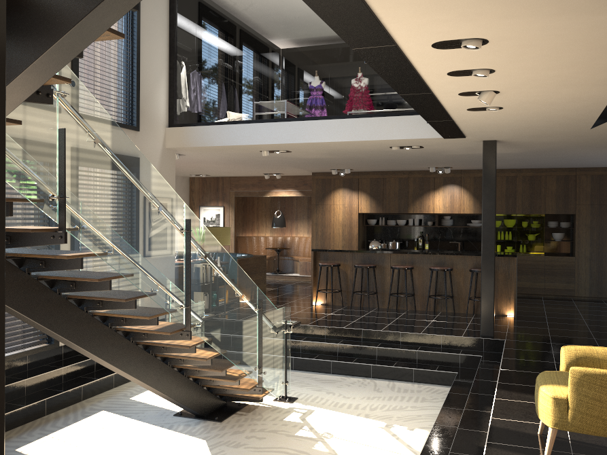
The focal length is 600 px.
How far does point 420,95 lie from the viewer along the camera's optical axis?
522 centimetres

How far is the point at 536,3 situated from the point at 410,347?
606cm

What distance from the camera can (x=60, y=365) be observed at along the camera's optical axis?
23.6 feet

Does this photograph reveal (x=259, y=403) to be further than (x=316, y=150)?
No

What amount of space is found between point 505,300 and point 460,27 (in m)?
7.50

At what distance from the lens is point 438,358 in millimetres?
8086

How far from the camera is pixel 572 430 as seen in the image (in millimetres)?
3816

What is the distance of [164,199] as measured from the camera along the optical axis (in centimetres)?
478

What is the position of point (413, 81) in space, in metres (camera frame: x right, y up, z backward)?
(0.86, 1.14, -4.68)

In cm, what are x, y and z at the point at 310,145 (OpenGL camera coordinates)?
(11, 123, -904)

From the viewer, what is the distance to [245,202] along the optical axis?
1655 cm

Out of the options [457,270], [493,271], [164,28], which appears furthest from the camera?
[457,270]

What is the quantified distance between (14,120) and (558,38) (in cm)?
303

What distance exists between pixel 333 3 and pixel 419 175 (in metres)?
10.7

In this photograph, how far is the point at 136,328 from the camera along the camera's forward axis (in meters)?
5.07

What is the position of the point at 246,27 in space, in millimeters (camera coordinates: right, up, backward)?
(-3081, 10806, -32519)

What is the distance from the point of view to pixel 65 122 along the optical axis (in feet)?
12.3

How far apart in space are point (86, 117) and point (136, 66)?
5.18 meters

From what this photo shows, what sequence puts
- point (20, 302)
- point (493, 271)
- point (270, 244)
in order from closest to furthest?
1. point (20, 302)
2. point (493, 271)
3. point (270, 244)

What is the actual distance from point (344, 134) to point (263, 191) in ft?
24.3

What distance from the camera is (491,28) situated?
3432 mm

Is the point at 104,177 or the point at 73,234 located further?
the point at 104,177

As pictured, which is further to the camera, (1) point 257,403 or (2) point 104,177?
(1) point 257,403
